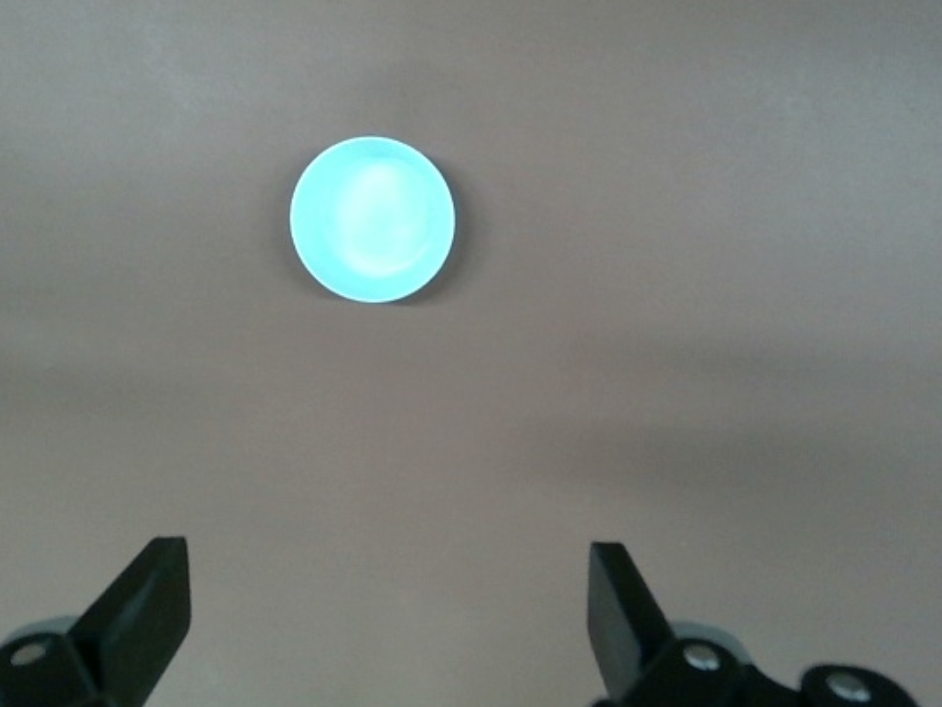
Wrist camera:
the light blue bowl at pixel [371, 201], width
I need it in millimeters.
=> Around 121 millimeters across.
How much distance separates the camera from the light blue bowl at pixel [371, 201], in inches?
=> The light blue bowl at pixel [371, 201] sits about 20.8 inches away.
